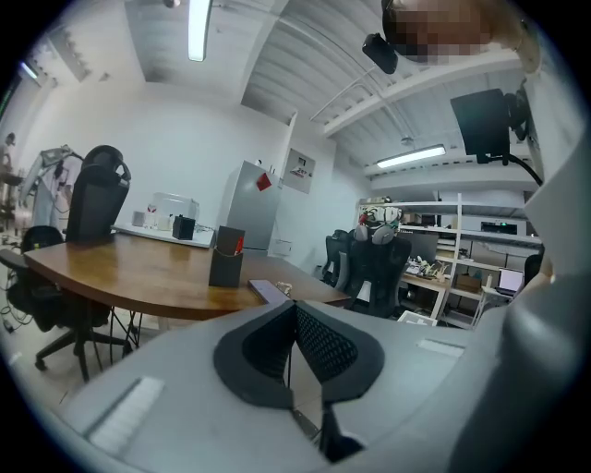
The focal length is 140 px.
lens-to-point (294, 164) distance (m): 2.02
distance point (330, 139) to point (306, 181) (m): 1.12
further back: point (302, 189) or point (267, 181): point (302, 189)
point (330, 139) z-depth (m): 2.36
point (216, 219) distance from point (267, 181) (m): 0.89
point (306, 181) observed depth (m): 2.16
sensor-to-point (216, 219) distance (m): 1.72
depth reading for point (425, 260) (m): 1.57
